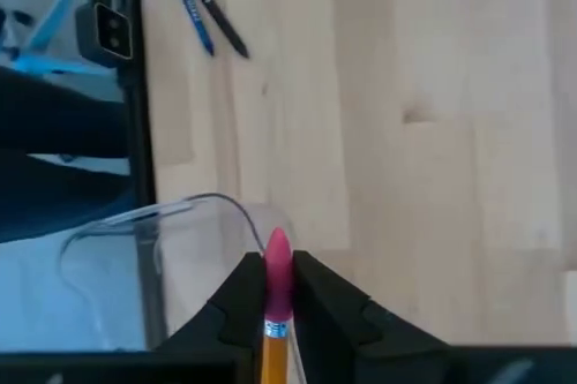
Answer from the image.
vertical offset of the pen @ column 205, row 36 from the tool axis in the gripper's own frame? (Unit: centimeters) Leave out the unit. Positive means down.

-8.1

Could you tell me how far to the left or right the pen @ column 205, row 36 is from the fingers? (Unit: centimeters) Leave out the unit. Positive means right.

-4.9

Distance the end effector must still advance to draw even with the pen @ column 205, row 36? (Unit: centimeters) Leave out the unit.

28.2

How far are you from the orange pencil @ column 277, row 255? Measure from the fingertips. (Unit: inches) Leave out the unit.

0.4

